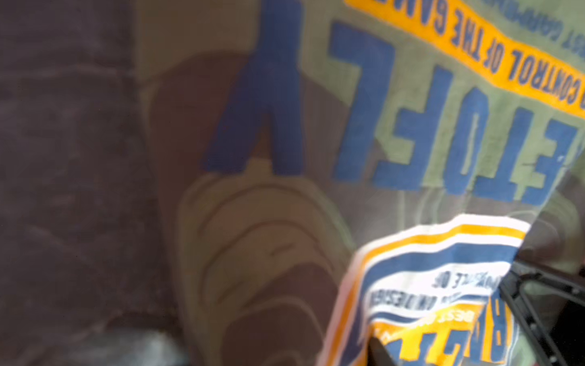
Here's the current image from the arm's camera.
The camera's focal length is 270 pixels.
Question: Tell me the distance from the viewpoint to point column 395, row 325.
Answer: It's roughly 4.0 inches from the lens.

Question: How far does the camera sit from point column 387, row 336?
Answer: Point column 387, row 336 sits about 3.9 inches away.

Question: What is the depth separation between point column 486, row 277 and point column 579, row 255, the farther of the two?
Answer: Depth difference is 1.5 inches.

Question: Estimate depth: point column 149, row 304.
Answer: Estimated at 2.9 inches.

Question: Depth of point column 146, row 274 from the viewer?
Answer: Looks like 2.9 inches.

